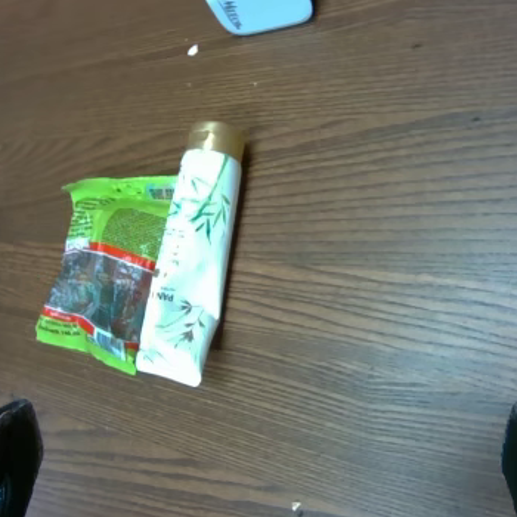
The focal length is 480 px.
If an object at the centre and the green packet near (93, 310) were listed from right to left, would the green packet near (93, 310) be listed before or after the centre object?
after
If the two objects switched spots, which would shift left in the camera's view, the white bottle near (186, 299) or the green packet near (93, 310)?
the white bottle
